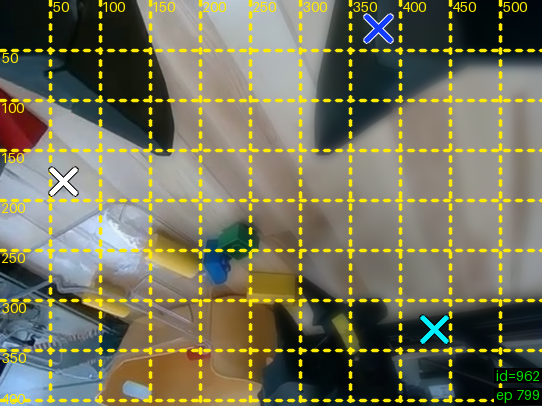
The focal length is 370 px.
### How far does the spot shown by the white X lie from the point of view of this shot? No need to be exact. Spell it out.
Three hundred sixty-five millimetres

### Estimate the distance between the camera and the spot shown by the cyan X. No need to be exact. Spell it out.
Five hundred fifty-four millimetres

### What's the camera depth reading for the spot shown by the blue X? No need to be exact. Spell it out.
Sixty-two millimetres

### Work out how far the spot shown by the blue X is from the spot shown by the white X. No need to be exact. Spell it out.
Three hundred seventy-seven millimetres

